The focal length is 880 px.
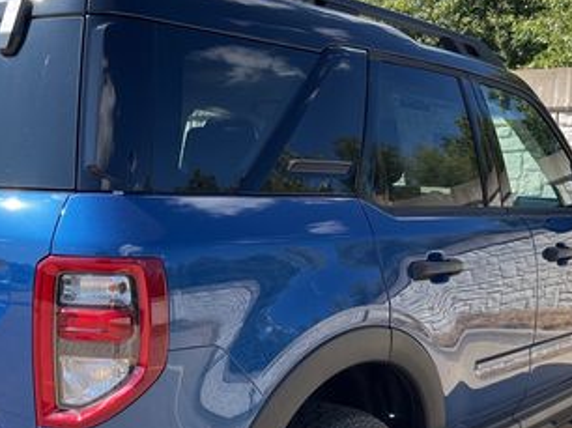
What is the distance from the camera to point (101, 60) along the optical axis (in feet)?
6.82

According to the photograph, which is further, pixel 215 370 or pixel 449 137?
pixel 449 137

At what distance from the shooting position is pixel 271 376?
2174 mm

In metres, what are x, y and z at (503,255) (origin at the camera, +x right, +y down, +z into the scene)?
(0.80, 0.16, 3.34)

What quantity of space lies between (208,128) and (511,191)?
5.70 ft

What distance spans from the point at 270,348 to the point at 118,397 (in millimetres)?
437

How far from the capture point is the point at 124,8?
2.14m

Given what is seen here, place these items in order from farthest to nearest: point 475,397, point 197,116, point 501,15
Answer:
point 501,15, point 475,397, point 197,116

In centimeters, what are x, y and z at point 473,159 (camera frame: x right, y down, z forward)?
(70, -20, 341)

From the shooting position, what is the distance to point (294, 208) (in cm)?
239

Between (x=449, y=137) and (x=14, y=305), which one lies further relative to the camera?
(x=449, y=137)

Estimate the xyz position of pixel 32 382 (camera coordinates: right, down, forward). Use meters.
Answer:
(-0.57, 0.37, 1.90)

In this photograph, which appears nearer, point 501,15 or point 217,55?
point 217,55

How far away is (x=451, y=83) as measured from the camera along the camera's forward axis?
3.39 metres

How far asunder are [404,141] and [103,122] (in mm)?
1277

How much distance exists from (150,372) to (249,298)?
1.13 feet

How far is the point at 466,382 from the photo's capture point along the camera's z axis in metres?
3.10

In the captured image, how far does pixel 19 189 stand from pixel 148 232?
1.15ft

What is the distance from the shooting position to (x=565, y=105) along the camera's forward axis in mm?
8194

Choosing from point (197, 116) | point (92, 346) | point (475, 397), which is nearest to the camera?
point (92, 346)

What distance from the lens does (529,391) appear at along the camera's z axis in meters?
3.63

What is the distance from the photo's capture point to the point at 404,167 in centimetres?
297

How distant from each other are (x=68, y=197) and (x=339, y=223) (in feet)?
2.78
